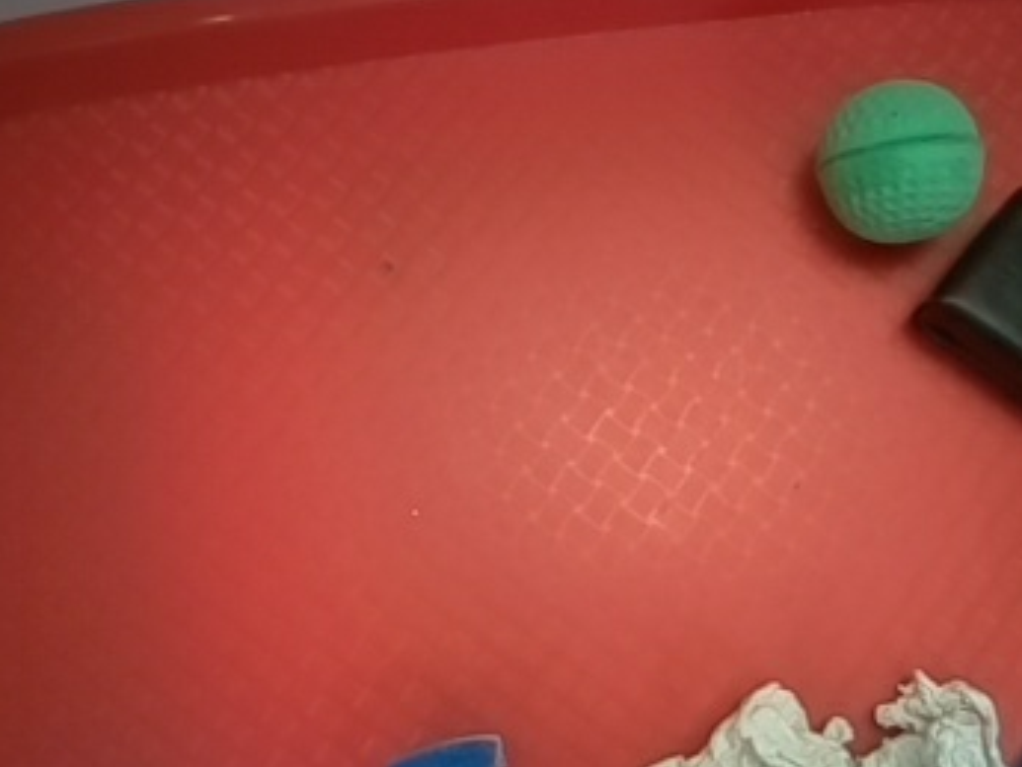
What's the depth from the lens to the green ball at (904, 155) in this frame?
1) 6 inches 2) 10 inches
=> 2
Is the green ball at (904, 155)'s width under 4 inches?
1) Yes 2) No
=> 1
